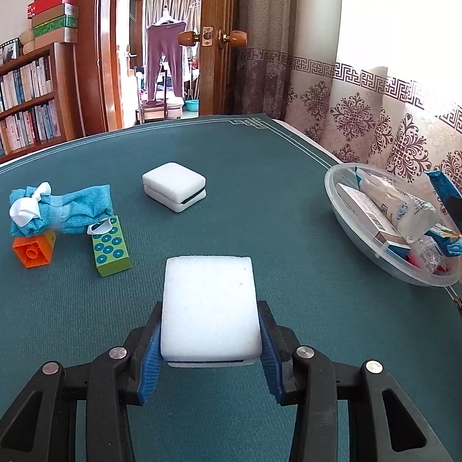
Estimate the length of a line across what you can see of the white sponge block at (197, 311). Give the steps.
Physical size: about 4.3 cm
Edge pixels: (162, 311), (257, 311)
Size in the image = 257 - 162 = 95 px
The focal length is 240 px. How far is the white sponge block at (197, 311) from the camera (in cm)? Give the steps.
Depth = focal length * physical size / size in the image = 240 * 4.3 / 95 = 10.9 cm
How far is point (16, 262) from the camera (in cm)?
18.9
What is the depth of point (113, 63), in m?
1.583
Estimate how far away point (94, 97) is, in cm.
99.4
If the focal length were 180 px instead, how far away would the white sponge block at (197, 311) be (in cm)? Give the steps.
Depth = focal length * physical size / size in the image = 180 * 4.3 / 95 = 8.1 cm
